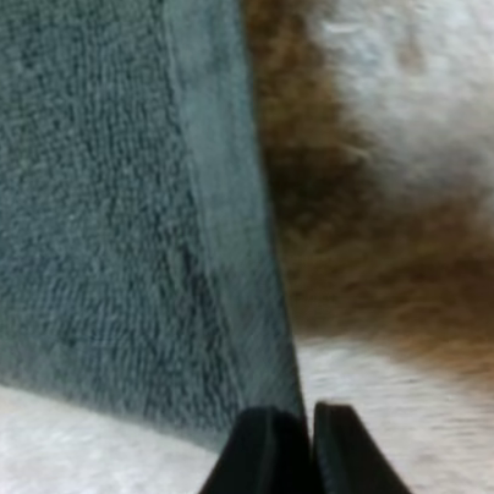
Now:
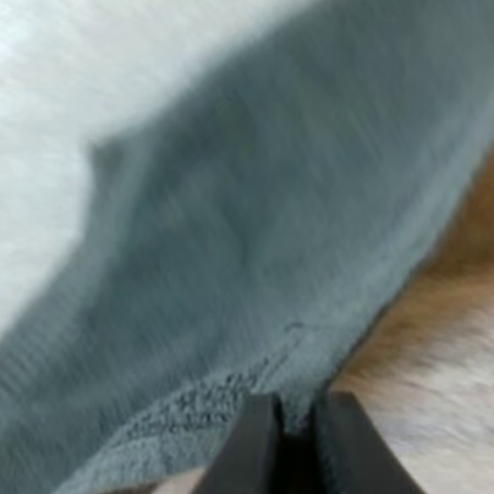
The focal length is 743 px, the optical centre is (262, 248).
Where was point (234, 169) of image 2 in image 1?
out of view
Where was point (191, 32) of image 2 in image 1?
out of view
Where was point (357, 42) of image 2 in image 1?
out of view
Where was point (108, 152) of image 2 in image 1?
out of view
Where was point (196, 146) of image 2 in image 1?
out of view
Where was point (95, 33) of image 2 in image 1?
out of view
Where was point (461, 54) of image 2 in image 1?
out of view
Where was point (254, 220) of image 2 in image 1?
out of view
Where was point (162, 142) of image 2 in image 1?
out of view
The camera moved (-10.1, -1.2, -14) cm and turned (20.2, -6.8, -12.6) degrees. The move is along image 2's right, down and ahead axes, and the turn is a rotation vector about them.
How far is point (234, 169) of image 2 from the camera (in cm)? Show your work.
Match in image 1: out of view, so can't triangulate
Depth: about 41.4 cm
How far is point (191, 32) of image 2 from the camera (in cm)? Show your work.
Match in image 1: out of view, so can't triangulate
Depth: about 42.3 cm
